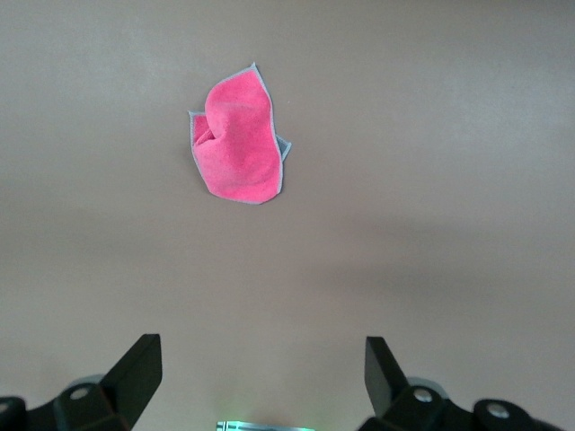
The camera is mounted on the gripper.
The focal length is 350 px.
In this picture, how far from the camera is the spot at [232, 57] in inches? About 20.5 in
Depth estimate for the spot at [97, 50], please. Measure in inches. About 20.2 in
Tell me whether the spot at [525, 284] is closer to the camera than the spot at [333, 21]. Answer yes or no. No
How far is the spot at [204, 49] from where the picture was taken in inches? About 20.3 in
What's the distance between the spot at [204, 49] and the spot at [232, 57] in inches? About 1.7 in
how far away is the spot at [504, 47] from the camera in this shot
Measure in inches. About 20.5 in
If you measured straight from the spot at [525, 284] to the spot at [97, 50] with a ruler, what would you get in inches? About 31.6 in
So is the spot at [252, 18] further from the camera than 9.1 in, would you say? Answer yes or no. Yes
